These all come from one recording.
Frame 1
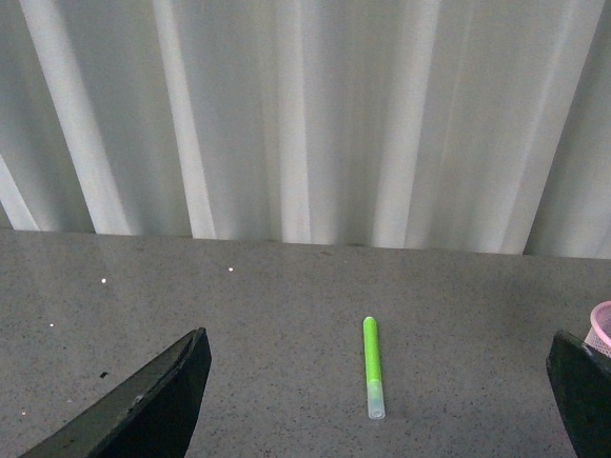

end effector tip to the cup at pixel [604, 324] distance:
14.9 inches
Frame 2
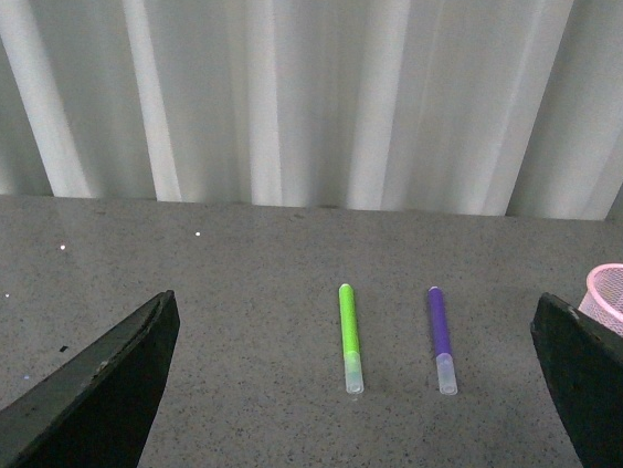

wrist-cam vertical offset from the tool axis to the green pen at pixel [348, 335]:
9.9 inches down
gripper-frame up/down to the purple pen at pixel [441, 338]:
10.1 inches down
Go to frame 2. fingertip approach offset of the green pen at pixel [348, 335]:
9.6 inches
